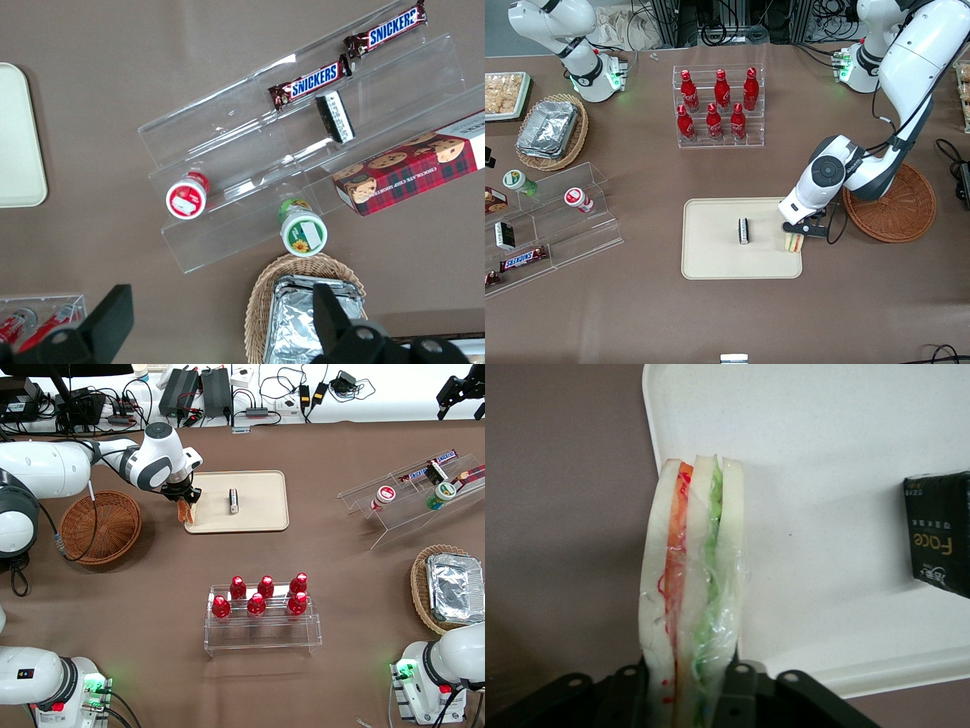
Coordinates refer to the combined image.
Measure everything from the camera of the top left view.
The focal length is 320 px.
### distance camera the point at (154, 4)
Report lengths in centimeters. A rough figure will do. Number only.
52

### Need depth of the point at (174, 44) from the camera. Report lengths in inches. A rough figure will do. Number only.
21

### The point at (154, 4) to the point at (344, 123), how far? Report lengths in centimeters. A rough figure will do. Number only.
37

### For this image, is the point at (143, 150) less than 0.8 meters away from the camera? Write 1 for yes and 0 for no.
1

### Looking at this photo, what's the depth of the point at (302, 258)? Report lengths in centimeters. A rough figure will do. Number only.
60

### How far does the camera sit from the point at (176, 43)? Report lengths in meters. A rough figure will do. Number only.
0.54

